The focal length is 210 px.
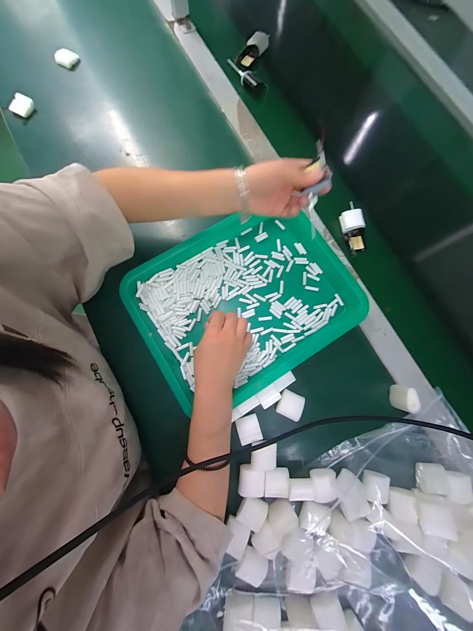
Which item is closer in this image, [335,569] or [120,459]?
[120,459]

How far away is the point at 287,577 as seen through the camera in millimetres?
289

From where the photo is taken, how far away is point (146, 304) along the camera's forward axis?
0.342 m

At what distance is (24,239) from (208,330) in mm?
213

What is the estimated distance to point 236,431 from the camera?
1.015 feet

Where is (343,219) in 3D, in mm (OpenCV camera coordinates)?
(199, -178, 396)

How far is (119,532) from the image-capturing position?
20.7 cm

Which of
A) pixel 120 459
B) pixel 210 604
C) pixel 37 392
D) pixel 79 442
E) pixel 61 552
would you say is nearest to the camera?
pixel 61 552

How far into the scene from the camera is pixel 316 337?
0.344 meters

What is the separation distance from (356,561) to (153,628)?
239mm

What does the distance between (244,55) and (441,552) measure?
93.1 cm

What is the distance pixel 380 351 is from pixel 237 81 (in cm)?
63.9

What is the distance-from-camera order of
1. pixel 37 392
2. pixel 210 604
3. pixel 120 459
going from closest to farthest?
pixel 37 392 → pixel 120 459 → pixel 210 604

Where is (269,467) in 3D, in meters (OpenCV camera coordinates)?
(0.046, 0.216, 0.302)

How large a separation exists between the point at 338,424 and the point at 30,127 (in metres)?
0.778

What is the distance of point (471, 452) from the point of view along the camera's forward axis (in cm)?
30.7

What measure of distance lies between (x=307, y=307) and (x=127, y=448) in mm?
319

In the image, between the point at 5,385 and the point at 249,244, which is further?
the point at 249,244

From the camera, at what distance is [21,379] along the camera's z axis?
177 mm

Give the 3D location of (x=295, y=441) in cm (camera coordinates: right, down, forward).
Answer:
(9.3, 19.8, 33.4)

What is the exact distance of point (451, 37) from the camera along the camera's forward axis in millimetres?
501

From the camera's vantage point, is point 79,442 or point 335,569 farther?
point 335,569

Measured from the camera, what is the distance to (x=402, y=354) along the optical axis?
1.155 ft
